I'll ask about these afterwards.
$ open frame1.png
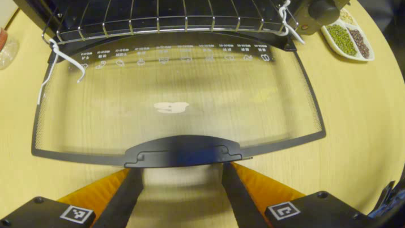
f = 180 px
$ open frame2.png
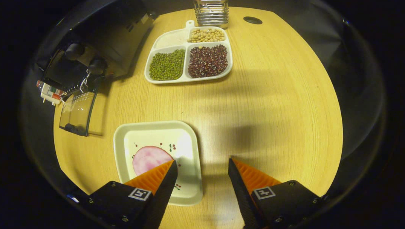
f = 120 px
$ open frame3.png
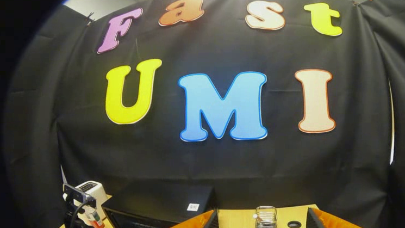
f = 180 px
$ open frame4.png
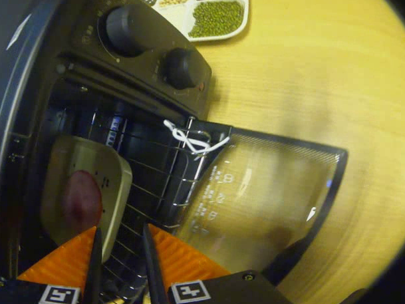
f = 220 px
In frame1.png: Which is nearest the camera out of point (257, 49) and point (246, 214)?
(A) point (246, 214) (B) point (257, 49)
A
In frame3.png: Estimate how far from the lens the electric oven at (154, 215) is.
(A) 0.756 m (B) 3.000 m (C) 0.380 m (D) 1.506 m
C
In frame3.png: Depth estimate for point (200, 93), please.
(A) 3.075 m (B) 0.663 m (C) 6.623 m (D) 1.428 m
B
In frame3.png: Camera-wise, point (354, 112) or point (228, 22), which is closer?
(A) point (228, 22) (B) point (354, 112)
B
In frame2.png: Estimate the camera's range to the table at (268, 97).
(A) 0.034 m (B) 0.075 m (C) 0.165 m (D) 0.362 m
C
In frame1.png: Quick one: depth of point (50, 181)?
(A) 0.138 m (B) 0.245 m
A
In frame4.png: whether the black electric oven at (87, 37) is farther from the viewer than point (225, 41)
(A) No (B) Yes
A
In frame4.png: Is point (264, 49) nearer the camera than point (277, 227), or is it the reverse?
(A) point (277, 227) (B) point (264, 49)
A
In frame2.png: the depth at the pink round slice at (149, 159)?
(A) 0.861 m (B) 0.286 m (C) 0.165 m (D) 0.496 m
C
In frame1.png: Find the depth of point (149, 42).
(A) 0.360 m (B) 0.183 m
B
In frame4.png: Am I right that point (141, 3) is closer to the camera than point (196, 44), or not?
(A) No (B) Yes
B
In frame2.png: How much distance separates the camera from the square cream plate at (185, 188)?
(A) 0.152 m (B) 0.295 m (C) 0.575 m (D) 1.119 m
A
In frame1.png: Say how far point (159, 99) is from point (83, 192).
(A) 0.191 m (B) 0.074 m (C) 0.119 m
C
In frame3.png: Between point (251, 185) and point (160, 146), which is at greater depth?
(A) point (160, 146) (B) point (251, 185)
A
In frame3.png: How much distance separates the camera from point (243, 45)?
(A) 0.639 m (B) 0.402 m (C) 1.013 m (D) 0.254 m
A
